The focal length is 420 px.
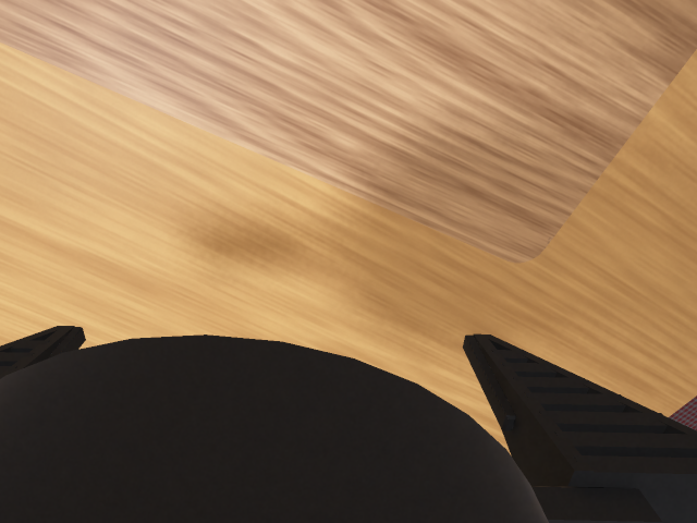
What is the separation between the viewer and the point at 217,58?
138mm

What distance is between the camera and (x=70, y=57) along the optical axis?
132mm

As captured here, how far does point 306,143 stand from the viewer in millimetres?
153

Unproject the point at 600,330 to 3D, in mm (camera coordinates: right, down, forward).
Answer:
(117, 32, 207)

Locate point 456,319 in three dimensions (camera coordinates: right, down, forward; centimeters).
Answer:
(4.9, 2.7, 19.7)

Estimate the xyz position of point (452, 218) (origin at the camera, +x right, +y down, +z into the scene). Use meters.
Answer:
(0.041, -0.017, 0.173)

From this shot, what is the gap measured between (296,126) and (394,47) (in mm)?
42

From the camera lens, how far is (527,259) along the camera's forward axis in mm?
185

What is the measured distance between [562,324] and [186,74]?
0.625ft

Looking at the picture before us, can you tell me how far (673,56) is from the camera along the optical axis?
0.503ft

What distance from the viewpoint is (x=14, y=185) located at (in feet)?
0.49

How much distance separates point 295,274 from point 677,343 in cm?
18.7

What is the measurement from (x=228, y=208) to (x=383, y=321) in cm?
8.6

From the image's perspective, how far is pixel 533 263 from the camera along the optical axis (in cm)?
18.7

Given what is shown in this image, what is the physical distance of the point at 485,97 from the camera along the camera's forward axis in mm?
153

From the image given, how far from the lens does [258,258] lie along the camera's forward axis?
173 mm

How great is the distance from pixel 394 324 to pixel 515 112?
99mm
